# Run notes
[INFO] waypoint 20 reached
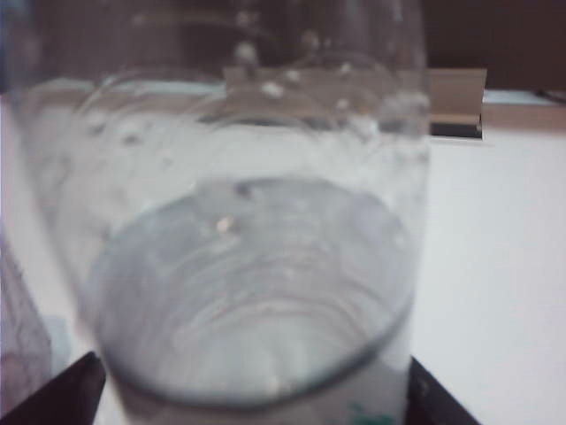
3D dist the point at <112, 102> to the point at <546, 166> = 17 in.
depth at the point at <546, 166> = 15 in.
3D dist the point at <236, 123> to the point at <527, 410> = 14 in.
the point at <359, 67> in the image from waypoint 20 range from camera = 19 in.
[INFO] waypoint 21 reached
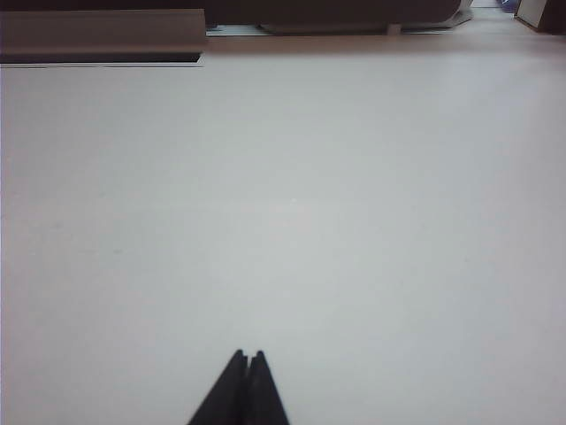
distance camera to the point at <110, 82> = 22 in.
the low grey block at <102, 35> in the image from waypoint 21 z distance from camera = 26 in.
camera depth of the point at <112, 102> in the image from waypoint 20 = 17 in.
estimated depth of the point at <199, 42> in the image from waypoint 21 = 27 in.
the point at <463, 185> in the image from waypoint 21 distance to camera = 14 in.
